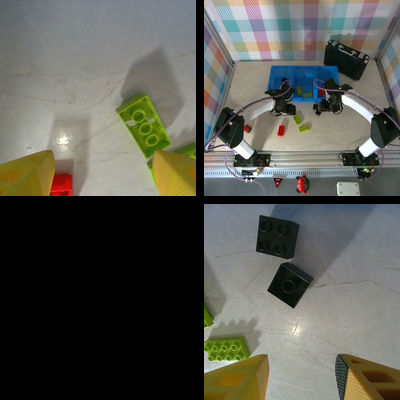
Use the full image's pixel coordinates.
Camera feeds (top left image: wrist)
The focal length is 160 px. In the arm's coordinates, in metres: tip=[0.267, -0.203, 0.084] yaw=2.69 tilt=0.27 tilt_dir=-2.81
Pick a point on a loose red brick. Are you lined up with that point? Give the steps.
Loose red brick: pixel (61, 184)
Spot straight below the gripper: (89, 117)
Gap right in the picture ≈ -0.031 m
Gap up in the picture ≈ -0.060 m
Picture right, in the arm's axes = (cos(yaw), sin(yaw)) = (cos(2.69), sin(2.69)) = (-0.900, 0.436)
Picture up, in the arm's axes = (-sin(yaw), cos(yaw)) = (-0.436, -0.900)
Move = gap right × picture right + gap up × picture up = -0.031 × (-0.900, 0.436) + (-0.060) × (-0.436, -0.900) = (0.054, 0.040) m
New position = tip + move = (0.267, -0.203) + (0.054, 0.040) = (0.321, -0.163) m
Length of the move = √(0.054² + 0.040²) = 0.067 m
Lined up (within 0.02 m)? 0.067 ≥ 0.02, so no
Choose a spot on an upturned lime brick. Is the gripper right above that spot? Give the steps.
Upturned lime brick: pixel (143, 124)
Spot straight below the gripper: (89, 117)
Gap right in the picture ≈ 0.050 m
Gap up in the picture ≈ -0.006 m
Picture right, in the arm's axes = (cos(yaw), sin(yaw)) = (cos(2.69), sin(2.69)) = (-0.900, 0.436)
Picture up, in the arm's axes = (-sin(yaw), cos(yaw)) = (-0.436, -0.900)
Move = gap right × picture right + gap up × picture up = 0.050 × (-0.900, 0.436) + (-0.006) × (-0.436, -0.900) = (-0.042, 0.027) m
New position = tip + move = (0.267, -0.203) + (-0.042, 0.027) = (0.225, -0.176) m
Length of the move = √((-0.042)² + 0.027²) = 0.050 m
Lined up (within 0.02 m)? 0.050 ≥ 0.02, so no
